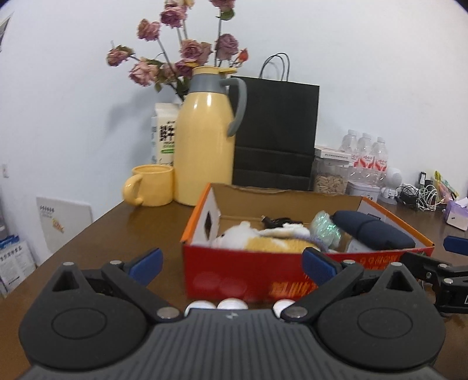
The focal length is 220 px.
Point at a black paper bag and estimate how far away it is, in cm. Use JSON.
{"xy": [275, 136], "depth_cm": 57.8}
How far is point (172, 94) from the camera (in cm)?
65.7
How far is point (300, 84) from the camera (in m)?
0.53
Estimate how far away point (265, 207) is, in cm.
42.0
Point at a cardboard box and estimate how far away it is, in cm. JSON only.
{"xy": [215, 273], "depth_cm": 20.0}
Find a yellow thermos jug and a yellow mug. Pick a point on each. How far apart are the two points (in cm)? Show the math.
Yellow thermos jug: at (207, 126), depth: about 43.6 cm
Yellow mug: at (150, 186), depth: about 44.5 cm
Difference across the image: about 17.6 cm
Depth difference = 44.5 - 43.6 = 0.9 cm
Straight-line distance = sqrt(difference across the image^2 + depth difference^2) = sqrt(17.6^2 + 0.9^2) = 17.6 cm
